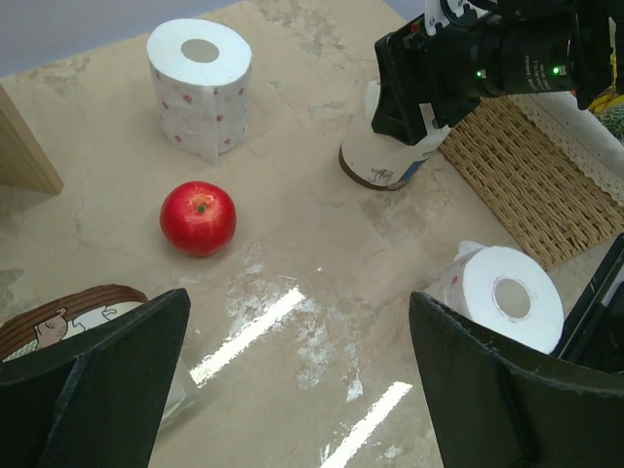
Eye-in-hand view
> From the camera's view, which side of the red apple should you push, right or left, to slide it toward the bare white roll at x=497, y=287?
Left
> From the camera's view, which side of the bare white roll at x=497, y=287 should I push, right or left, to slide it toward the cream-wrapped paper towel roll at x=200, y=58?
Right
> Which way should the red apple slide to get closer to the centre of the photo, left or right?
Right
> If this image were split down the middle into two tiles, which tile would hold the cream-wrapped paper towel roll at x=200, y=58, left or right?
Left
